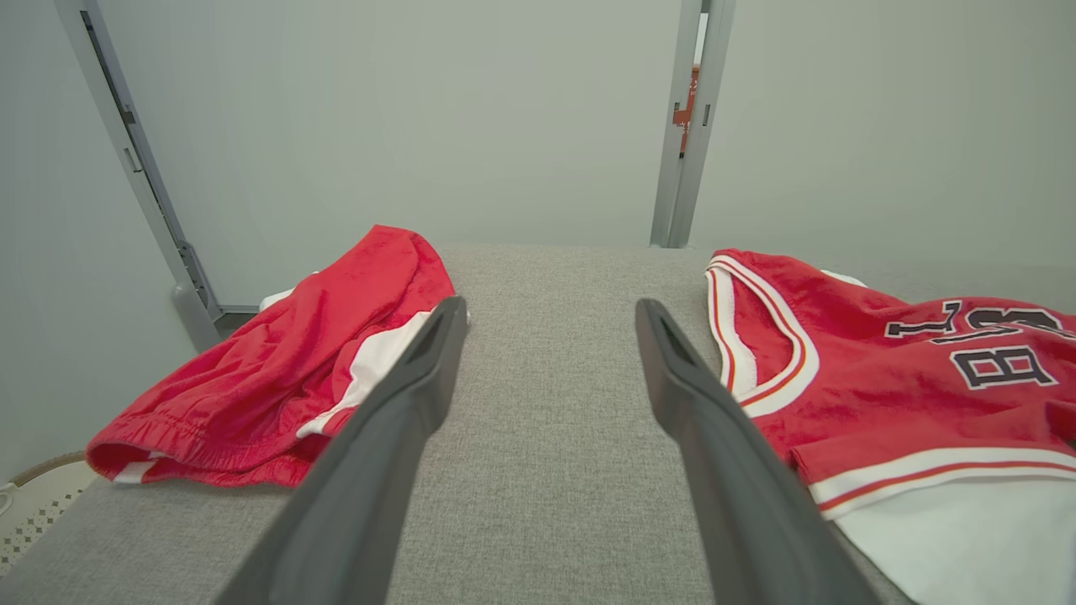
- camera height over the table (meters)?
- 0.212 meters
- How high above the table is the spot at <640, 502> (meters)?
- 0.000 meters
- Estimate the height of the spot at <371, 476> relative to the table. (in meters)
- 0.154 meters
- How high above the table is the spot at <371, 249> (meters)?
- 0.039 meters
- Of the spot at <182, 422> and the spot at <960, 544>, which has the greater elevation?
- the spot at <182, 422>
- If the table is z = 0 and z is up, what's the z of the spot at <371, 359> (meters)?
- 0.030 meters
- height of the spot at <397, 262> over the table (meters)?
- 0.031 meters
